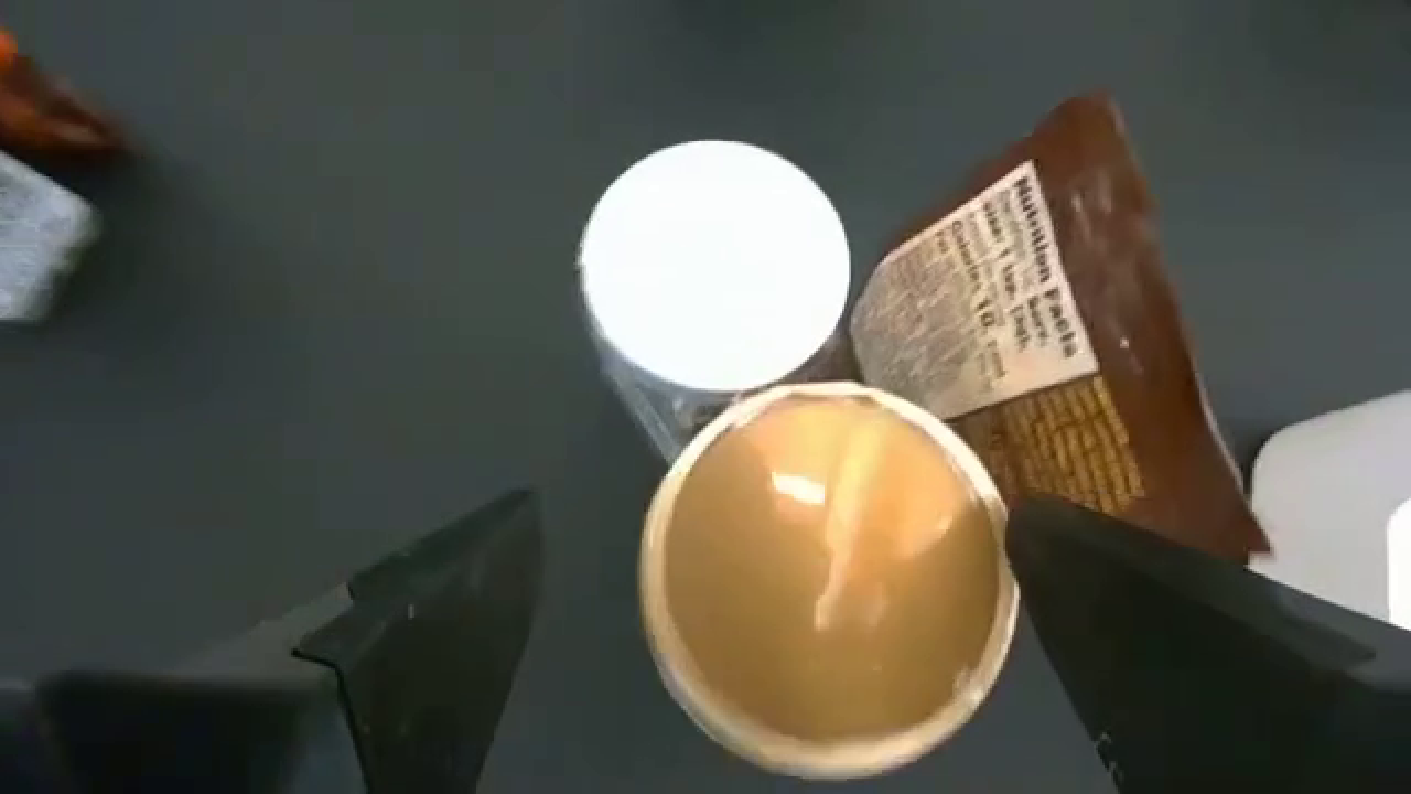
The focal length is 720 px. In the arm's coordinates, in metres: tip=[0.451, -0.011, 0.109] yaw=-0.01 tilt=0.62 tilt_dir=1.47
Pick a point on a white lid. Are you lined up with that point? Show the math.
White lid: pixel (715, 263)
Spot straight below the gripper: (777, 523)
Error right in the image ≈ -0.009 m
Error up in the image ≈ 0.044 m
Image right, in the arm's axes = (cos(yaw), sin(yaw)) = (cos(-0.01), sin(-0.01)) = (1.000, -0.010)
Image up, in the arm's axes = (-sin(yaw), cos(yaw)) = (0.010, 1.000)
Move = error right * image right + error up * image up = -0.009 * (1.000, -0.010) + 0.044 * (0.010, 1.000) = (-0.009, 0.044) m
New position = tip + move = (0.451, -0.011) + (-0.009, 0.044) = (0.442, 0.033) m
Length of the move = sqrt((-0.009)^2 + 0.044^2) = 0.045 m
Lined up (within 0.02 m)? 0.045 >= 0.02, so no
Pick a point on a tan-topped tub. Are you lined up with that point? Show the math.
Tan-topped tub: pixel (827, 576)
Spot straight below the gripper: (777, 523)
Error right in the image ≈ 0.007 m
Error up in the image ≈ -0.008 m
Image right, in the arm's axes = (cos(yaw), sin(yaw)) = (cos(-0.01), sin(-0.01)) = (1.000, -0.010)
Image up, in the arm's axes = (-sin(yaw), cos(yaw)) = (0.010, 1.000)
Move = error right * image right + error up * image up = 0.007 * (1.000, -0.010) + (-0.008) * (0.010, 1.000) = (0.007, -0.008) m
New position = tip + move = (0.451, -0.011) + (0.007, -0.008) = (0.458, -0.019) m
Length of the move = sqrt(0.007^2 + (-0.008)^2) = 0.011 m
Lined up (within 0.02 m)? 0.011 < 0.02, so yes
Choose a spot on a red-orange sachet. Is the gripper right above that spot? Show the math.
Red-orange sachet: pixel (40, 106)
Spot straight below the gripper: (777, 523)
Error right in the image ≈ -0.194 m
Error up in the image ≈ 0.120 m
Image right, in the arm's axes = (cos(yaw), sin(yaw)) = (cos(-0.01), sin(-0.01)) = (1.000, -0.010)
Image up, in the arm's axes = (-sin(yaw), cos(yaw)) = (0.010, 1.000)
Move = error right * image right + error up * image up = -0.194 * (1.000, -0.010) + 0.120 * (0.010, 1.000) = (-0.193, 0.122) m
New position = tip + move = (0.451, -0.011) + (-0.193, 0.122) = (0.258, 0.111) m
Length of the move = sqrt((-0.193)^2 + 0.122^2) = 0.228 m
Lined up (within 0.02 m)? 0.228 >= 0.02, so no
